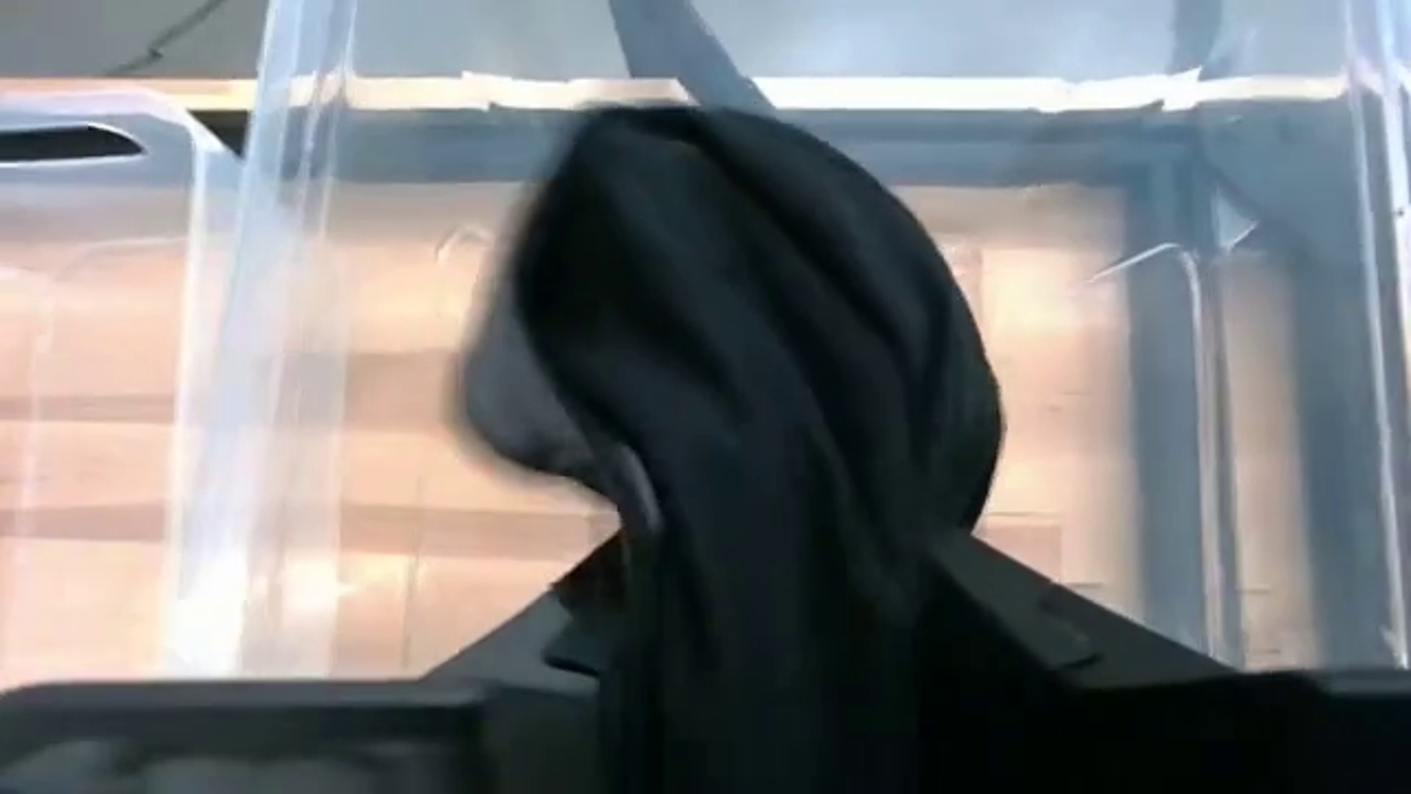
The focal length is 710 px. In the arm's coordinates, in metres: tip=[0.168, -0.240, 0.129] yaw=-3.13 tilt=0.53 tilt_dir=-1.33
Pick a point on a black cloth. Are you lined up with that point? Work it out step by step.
Black cloth: at (750, 398)
Spot straight below the gripper: (784, 518)
Gap right in the picture ≈ -0.004 m
Gap up in the picture ≈ 0.015 m
Picture right, in the arm's axes = (cos(yaw), sin(yaw)) = (cos(-3.13), sin(-3.13)) = (-1.000, -0.012)
Picture up, in the arm's axes = (-sin(yaw), cos(yaw)) = (0.012, -1.000)
Move = gap right × picture right + gap up × picture up = -0.004 × (-1.000, -0.012) + 0.015 × (0.012, -1.000) = (0.004, -0.015) m
Target = tip + move = (0.168, -0.240) + (0.004, -0.015) = (0.172, -0.255) m
Length of the move = √(0.004² + (-0.015)²) = 0.016 m
Lined up (within 0.02 m)? 0.016 < 0.02, so yes
